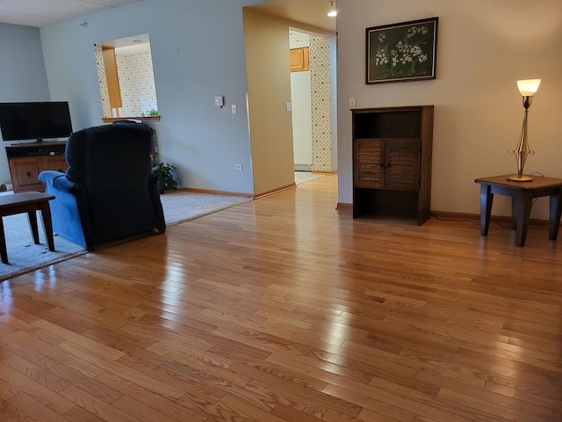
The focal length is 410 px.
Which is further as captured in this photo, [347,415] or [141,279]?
[141,279]

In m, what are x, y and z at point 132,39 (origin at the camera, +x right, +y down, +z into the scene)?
(-2.18, -2.51, 5.94)

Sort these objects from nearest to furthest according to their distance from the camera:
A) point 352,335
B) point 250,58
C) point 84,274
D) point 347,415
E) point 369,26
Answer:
point 347,415 → point 352,335 → point 84,274 → point 369,26 → point 250,58

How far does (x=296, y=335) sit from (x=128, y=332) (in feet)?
2.85

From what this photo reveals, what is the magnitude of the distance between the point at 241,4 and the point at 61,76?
12.8 feet

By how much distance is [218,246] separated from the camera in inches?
135

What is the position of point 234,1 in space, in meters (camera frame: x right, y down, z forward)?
(-0.56, -2.49, 4.83)

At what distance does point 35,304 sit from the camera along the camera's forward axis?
8.09ft

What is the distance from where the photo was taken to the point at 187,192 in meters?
5.88

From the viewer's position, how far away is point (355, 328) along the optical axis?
2.04 m

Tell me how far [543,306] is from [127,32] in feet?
19.6

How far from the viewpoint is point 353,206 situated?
13.5ft

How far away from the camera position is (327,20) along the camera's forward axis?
5.67 meters

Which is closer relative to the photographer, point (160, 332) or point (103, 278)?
point (160, 332)

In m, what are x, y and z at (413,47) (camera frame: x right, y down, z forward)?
(1.22, -1.52, 3.76)

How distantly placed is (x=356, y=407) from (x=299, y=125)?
258 inches

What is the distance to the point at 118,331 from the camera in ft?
6.95

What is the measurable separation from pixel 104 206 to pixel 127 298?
126cm

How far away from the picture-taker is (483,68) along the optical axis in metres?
3.54

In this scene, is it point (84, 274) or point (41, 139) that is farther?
point (41, 139)

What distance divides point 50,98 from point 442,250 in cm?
705

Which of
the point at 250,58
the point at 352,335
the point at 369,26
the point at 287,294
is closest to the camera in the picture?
the point at 352,335

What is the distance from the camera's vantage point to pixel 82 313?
233 centimetres
